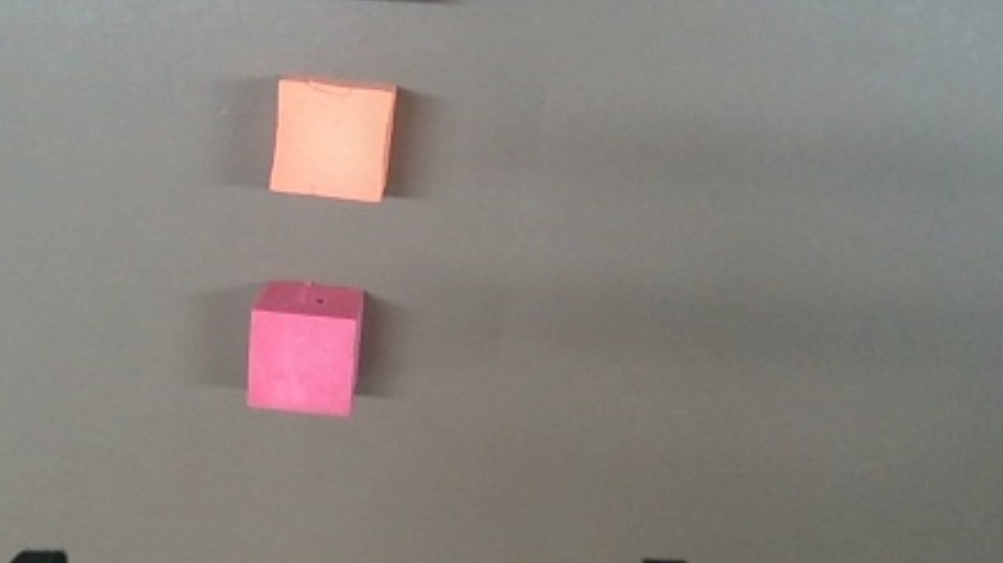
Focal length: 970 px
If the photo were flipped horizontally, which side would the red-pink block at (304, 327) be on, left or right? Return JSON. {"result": "right"}
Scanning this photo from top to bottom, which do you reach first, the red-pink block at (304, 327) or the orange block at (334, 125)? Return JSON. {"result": "the orange block"}
